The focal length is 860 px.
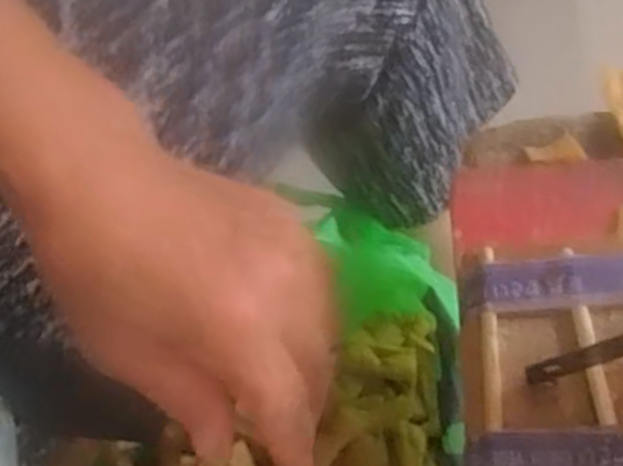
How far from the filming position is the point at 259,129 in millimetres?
424

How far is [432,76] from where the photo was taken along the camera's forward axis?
0.489m

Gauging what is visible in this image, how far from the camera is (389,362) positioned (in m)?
0.580

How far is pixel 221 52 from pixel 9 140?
4.53 inches

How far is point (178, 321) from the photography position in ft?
0.976

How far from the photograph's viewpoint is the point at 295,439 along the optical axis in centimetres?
32.3

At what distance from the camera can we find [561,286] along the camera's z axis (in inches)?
10.68

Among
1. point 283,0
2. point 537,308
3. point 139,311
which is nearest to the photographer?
point 537,308

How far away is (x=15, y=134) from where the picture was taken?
1.015 ft

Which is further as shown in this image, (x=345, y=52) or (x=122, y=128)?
(x=345, y=52)

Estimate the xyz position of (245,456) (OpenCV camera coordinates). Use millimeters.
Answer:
(-34, 125, 517)

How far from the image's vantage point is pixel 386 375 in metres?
0.573

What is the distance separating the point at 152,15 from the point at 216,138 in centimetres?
6.2

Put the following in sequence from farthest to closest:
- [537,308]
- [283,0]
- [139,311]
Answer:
1. [283,0]
2. [139,311]
3. [537,308]

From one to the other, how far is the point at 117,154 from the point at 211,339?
7.3 centimetres

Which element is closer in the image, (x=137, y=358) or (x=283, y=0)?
(x=137, y=358)

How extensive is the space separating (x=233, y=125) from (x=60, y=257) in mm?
131

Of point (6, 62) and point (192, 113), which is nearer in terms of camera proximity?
point (6, 62)

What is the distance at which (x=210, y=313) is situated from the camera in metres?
0.296

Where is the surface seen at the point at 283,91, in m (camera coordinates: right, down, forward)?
(-0.013, -0.068, 0.423)

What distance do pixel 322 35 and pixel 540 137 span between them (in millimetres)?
132

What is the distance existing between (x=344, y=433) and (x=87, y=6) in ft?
0.902

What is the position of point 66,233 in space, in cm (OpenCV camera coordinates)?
(-7.8, -0.1, 30.5)
